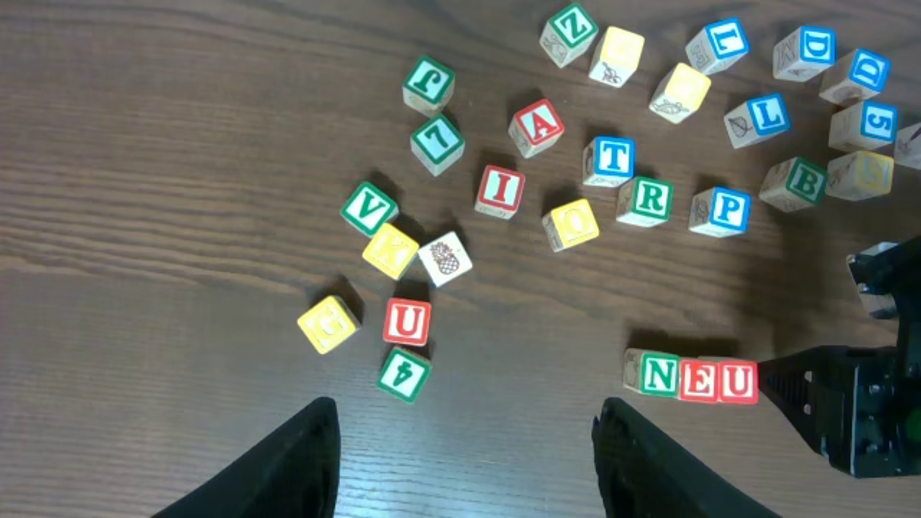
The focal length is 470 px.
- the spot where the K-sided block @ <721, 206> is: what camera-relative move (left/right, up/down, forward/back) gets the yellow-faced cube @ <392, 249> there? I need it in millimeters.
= right by 248, up by 34, forward by 23
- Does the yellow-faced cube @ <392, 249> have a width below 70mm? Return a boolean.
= True
